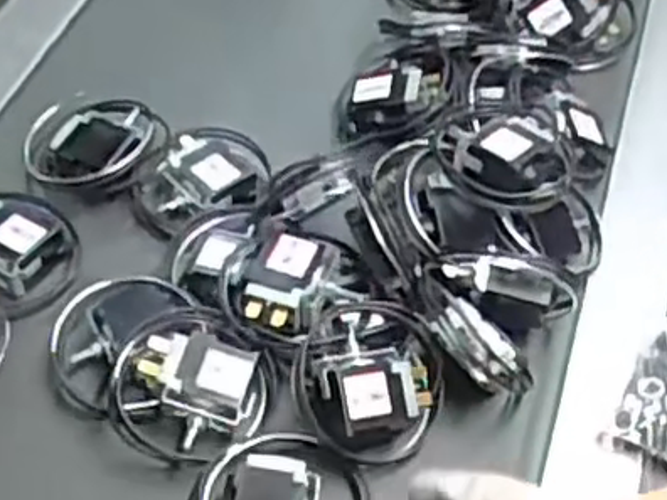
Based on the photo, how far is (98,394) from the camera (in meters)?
0.56

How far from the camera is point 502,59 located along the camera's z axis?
0.66m

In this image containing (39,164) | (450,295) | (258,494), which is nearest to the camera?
(258,494)

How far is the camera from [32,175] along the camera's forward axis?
0.64 m

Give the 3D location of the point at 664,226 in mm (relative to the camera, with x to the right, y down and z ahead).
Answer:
(239, -17, 749)

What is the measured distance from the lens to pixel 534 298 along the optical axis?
0.54m

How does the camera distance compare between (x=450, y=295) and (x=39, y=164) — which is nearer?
(x=450, y=295)

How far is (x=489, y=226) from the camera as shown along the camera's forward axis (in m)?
0.58

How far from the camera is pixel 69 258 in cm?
61.6

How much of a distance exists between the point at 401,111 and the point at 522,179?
0.381ft

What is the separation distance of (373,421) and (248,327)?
8.2 centimetres

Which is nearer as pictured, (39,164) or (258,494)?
(258,494)

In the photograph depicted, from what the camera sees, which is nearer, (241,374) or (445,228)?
(241,374)

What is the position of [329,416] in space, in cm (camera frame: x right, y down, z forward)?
(-0.2, 8.5, 52.5)

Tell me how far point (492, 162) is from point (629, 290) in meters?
0.26

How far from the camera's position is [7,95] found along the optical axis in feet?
2.42

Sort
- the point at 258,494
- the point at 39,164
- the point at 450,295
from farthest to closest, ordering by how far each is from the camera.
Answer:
the point at 39,164
the point at 450,295
the point at 258,494

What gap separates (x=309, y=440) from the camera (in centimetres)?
52.2

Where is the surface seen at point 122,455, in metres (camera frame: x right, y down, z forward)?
(-0.106, 0.104, 0.525)

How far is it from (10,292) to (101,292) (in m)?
0.06

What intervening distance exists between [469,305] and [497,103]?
0.515ft

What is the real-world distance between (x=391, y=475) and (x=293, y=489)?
0.05 meters

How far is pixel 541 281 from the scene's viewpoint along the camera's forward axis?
0.53 m
